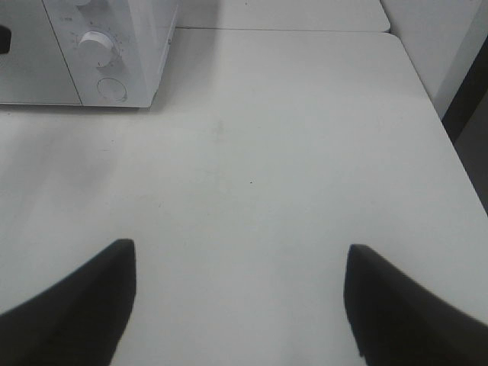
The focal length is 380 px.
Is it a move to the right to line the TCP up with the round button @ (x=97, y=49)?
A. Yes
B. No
B.

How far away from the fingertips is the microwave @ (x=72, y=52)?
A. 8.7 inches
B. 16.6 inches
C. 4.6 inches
B.

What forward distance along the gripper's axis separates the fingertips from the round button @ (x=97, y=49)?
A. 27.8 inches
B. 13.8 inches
B.

